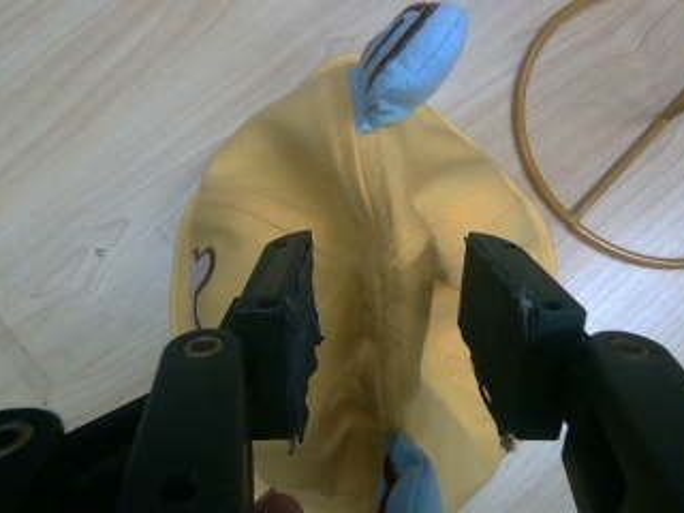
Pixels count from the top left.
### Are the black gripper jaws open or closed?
Open

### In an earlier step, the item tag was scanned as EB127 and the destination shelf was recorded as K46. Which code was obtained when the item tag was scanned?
The item tag was scanned as EB127.

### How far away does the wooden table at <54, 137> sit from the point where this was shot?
Its depth is about 25 cm.

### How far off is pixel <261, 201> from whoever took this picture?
It's roughly 15 cm from the lens.

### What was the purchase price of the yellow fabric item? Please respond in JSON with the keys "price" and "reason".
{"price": null, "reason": "The purchase price cannot be determined from the photo."}

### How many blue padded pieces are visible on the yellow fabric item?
Two

